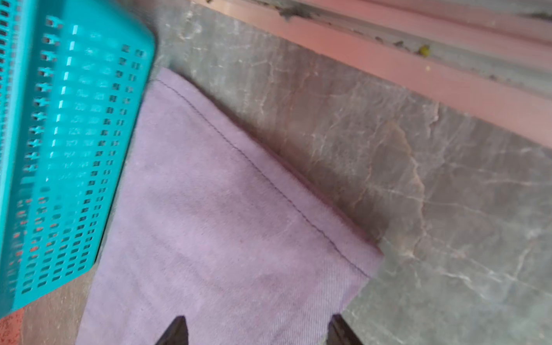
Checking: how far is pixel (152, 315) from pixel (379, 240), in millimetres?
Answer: About 224 millimetres
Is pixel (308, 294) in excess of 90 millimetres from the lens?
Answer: Yes
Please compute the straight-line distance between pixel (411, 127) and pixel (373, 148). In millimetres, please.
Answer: About 19 millimetres
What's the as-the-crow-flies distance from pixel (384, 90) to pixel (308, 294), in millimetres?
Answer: About 112 millimetres
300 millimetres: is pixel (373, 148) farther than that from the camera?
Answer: No
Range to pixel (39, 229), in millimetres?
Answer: About 223 millimetres
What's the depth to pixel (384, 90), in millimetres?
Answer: About 142 millimetres
